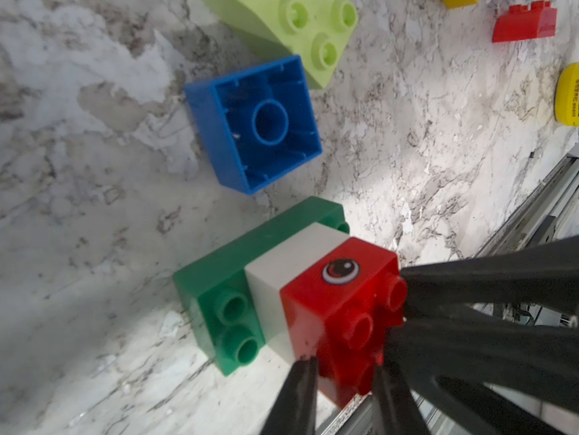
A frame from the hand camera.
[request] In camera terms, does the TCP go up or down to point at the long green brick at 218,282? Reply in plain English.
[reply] Shift up, then it points at the long green brick at 218,282.
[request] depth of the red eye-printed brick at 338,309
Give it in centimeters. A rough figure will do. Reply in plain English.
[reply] 9 centimeters.
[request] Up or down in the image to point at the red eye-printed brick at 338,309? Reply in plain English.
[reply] That's a move up.
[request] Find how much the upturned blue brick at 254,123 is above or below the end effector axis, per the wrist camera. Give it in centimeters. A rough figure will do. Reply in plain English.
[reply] Jog 6 centimeters up.
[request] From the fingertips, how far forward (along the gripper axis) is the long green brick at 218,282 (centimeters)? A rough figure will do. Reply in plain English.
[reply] 2 centimeters.
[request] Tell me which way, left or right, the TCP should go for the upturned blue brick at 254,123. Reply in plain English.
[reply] Left!
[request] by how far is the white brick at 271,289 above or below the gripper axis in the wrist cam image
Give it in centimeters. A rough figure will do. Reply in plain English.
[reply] You need 2 centimeters up.
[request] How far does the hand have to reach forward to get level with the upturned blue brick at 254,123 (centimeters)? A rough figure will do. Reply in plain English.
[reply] 4 centimeters from the fingertips.
